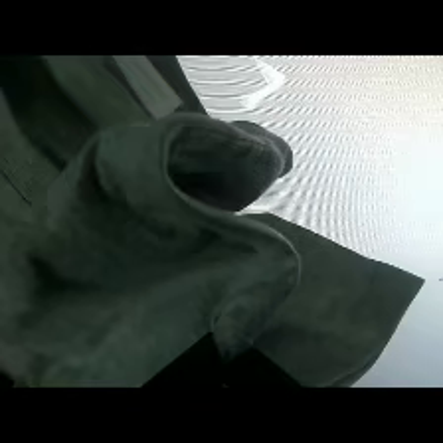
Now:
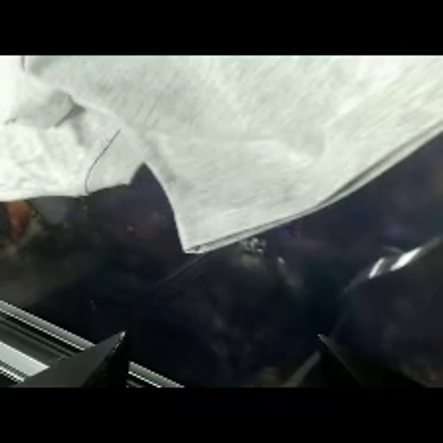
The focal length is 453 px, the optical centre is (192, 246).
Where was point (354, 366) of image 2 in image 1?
on the gripper
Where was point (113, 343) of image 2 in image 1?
on the gripper
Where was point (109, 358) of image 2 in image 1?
on the gripper
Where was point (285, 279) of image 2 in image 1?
out of view
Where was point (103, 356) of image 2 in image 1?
on the gripper
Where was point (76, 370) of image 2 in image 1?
on the gripper
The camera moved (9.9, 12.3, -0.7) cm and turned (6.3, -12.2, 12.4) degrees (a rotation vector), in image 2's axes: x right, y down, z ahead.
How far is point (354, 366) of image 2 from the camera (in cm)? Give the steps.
In image 1: it moves with the camera, so can't triangulate
Depth ≈ 15.6 cm
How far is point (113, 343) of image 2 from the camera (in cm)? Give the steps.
In image 1: it moves with the camera, so can't triangulate
Depth ≈ 17.7 cm
